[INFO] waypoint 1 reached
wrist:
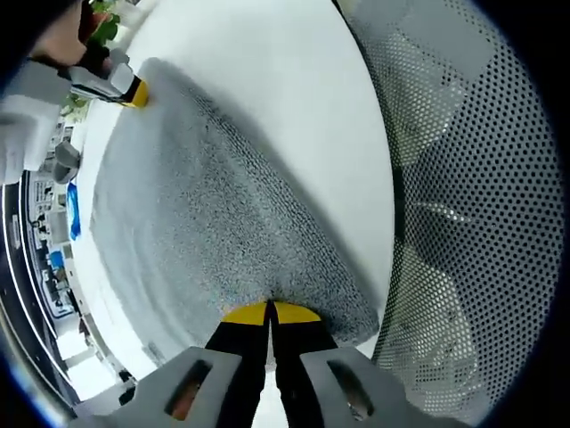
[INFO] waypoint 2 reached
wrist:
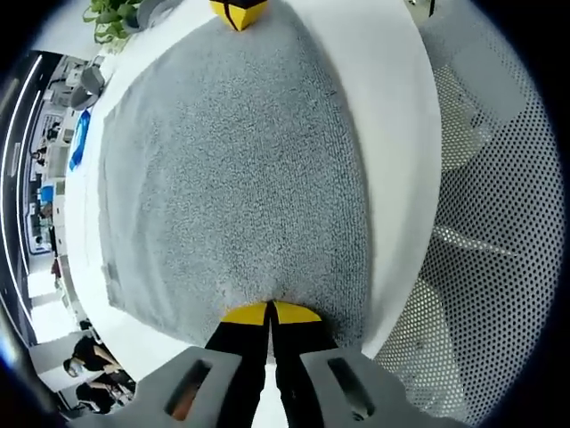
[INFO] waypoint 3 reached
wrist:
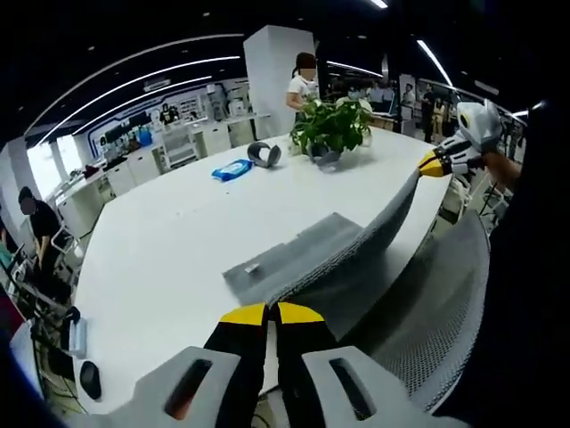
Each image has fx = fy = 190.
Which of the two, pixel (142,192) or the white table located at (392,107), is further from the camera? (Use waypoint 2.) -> pixel (142,192)
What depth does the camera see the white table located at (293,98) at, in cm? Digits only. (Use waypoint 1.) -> 10.4
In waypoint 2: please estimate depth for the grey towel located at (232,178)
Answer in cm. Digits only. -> 12.1
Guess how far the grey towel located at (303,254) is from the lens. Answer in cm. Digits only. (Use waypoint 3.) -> 41.2
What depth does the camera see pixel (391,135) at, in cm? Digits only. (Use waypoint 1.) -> 8.8
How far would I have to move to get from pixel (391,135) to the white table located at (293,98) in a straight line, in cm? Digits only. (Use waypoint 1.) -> 6.5
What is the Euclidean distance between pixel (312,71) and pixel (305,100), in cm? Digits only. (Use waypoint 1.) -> 2.5
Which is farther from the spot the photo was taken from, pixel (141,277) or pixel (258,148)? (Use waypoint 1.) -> pixel (141,277)
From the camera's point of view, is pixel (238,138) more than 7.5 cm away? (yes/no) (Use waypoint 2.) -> yes
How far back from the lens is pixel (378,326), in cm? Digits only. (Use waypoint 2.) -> 10.1
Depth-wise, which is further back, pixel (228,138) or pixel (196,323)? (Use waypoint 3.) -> pixel (228,138)
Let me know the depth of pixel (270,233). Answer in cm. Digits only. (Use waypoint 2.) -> 11.5
